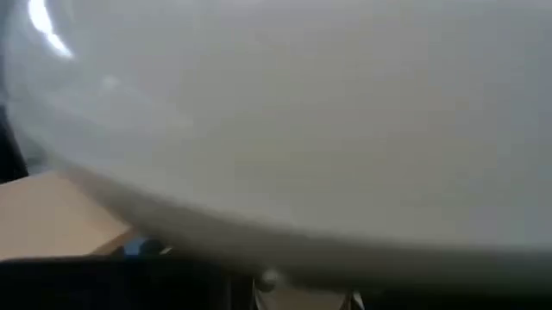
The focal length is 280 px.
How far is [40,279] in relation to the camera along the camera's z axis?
3.7cm

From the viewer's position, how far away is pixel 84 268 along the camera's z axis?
3.7cm

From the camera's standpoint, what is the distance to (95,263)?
3.6 cm

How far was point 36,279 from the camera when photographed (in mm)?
37

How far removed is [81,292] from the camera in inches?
1.48

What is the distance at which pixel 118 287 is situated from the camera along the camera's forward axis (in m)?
0.04

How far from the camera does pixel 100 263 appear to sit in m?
0.04
